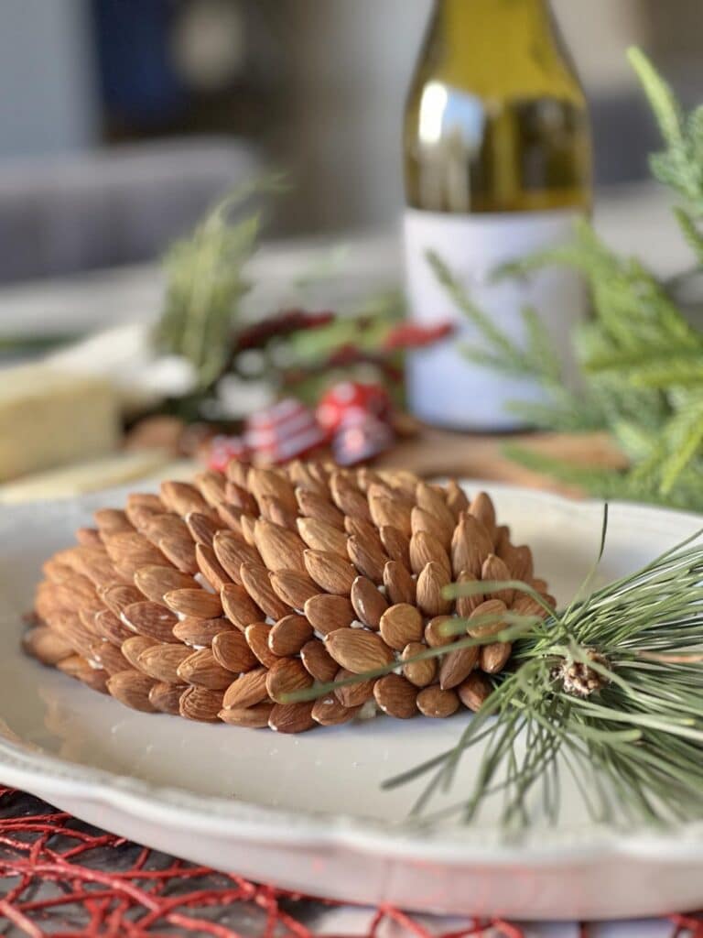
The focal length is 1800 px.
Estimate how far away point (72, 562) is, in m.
0.560
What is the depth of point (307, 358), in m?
0.950
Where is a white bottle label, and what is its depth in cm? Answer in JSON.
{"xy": [502, 301], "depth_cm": 82.8}
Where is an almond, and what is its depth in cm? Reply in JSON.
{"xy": [358, 649], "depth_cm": 49.9}
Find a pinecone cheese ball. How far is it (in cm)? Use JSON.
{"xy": [280, 596], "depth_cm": 51.0}
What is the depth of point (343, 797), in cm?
48.1
